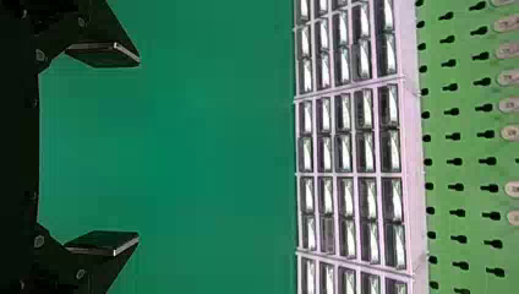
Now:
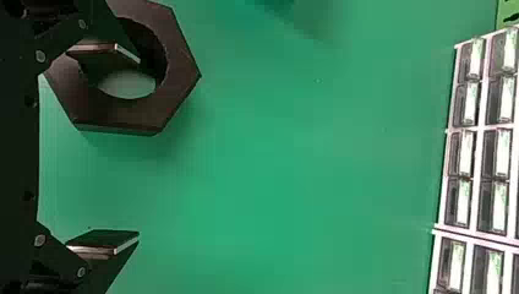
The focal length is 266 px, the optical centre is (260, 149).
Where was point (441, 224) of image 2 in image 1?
[297, 95]
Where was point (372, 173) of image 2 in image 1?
[239, 52]
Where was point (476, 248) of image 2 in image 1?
[317, 101]
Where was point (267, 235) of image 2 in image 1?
[161, 85]
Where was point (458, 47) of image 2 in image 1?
out of view
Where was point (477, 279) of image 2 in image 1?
[319, 120]
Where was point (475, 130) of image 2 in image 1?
[309, 23]
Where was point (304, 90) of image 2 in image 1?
out of view
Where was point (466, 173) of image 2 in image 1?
[307, 54]
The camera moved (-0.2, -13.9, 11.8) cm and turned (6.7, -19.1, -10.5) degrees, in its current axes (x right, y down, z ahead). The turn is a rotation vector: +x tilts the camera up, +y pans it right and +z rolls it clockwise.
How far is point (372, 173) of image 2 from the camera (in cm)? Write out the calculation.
Same point in image 1: (239, 52)
Lens distortion: small
Without the rotation = (239, 52) rotated by (-6.7, 19.1, 10.5) degrees = (344, 89)
Shift in y = 89 - 173 = -84 px
Pixels from centre = 89 - 149 = -60 px
Depth = (focal length · move down - pixels from centre · move ahead) / shift = (266 · (-13.9) - (-60) · 11.8) / (-84) = (-3697.4 - (-708)) / (-84) = -2989.4 / (-84) = 35.6 cm
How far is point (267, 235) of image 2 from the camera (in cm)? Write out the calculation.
Same point in image 1: (161, 85)
Lens distortion: small
Without the rotation = (161, 85) rotated by (-6.7, 19.1, 10.5) degrees = (264, 112)
Shift in y = 112 - 235 = -123 px
Pixels from centre = 112 - 149 = -37 px
Depth = (focal length · move down - pixels from centre · move ahead) / shift = (266 · (-13.9) - (-37) · 11.8) / (-123) = (-3697.4 - (-436.6)) / (-123) = -3260.8 / (-123) = 26.5 cm
